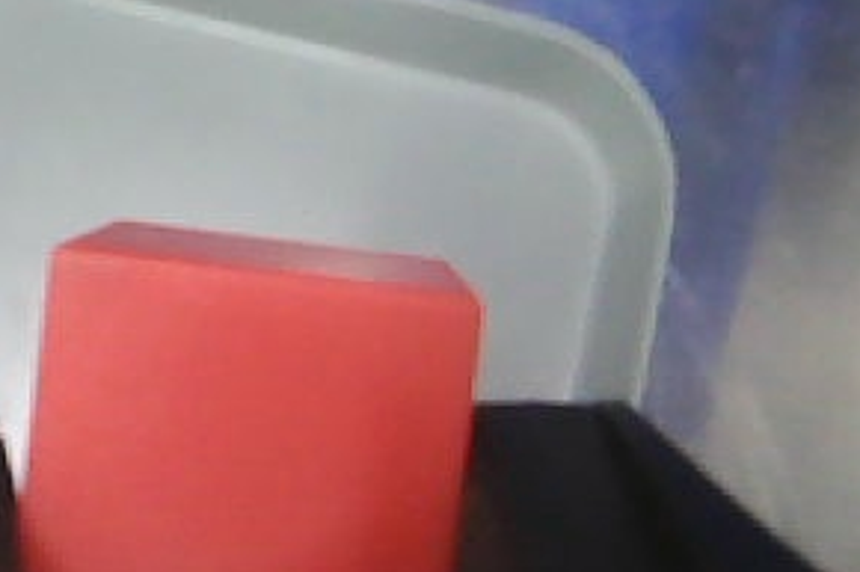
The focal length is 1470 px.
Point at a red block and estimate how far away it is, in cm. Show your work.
Position in the image: (247, 451)
Edges: (32, 451), (459, 503)
Apparent size = √((459 − 32)² + (503 − 451)²) = 430 px
True size ≈ 3.2 cm
Depth = focal length × true size / apparent size = 1470 × 3.2 / 430 = 10.9 cm
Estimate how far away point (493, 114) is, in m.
0.295
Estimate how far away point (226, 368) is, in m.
0.109
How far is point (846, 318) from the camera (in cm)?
28.2
